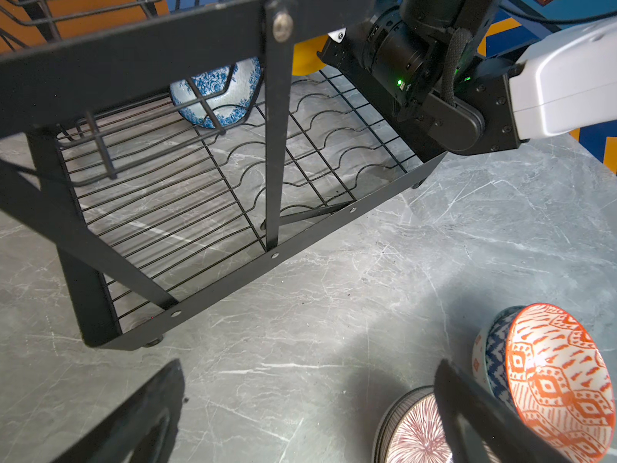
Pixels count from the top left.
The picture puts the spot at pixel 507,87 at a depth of 7.9 inches.
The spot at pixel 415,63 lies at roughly 9.2 inches from the camera.
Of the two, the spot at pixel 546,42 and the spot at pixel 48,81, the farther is the spot at pixel 546,42.
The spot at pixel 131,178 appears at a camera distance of 12.8 inches.
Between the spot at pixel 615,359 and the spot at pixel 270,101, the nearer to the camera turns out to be the spot at pixel 270,101.
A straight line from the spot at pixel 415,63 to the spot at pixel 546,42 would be 3.7 inches long.
